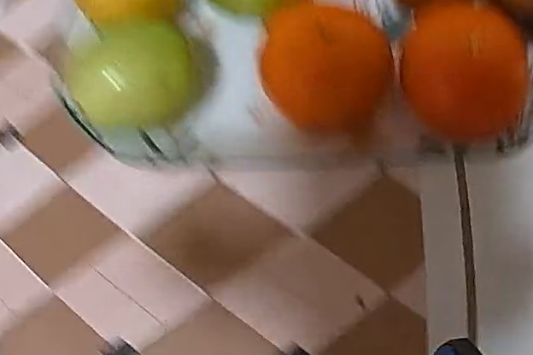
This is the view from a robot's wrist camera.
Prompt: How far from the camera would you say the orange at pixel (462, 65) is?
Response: Approx. 20.0 cm

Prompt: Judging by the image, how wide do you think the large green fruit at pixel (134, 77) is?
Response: Approx. 6.0 cm

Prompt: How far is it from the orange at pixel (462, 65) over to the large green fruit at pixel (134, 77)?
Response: Approx. 14.3 cm

